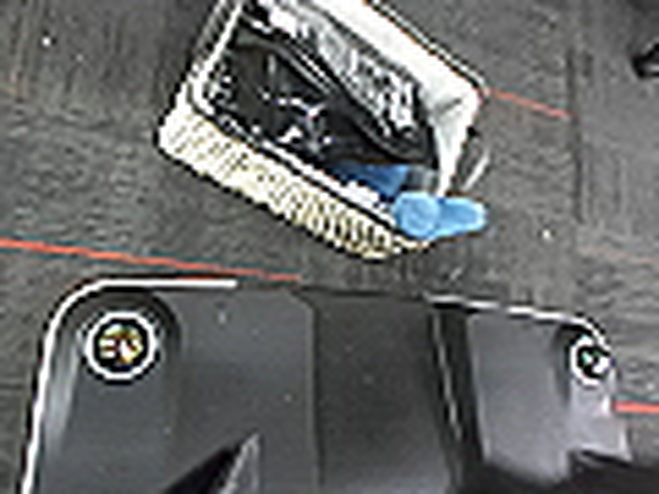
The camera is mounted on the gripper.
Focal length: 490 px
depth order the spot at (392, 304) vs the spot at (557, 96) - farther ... The spot at (557, 96).
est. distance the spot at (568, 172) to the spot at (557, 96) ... 17.8 cm.
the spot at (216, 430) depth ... 41.2 cm.
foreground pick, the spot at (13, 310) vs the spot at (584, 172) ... The spot at (13, 310).
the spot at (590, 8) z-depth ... 122.8 cm.
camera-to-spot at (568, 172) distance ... 109.1 cm.
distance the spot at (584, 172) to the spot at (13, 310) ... 111.9 cm.
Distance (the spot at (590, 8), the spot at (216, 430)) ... 132.7 cm.
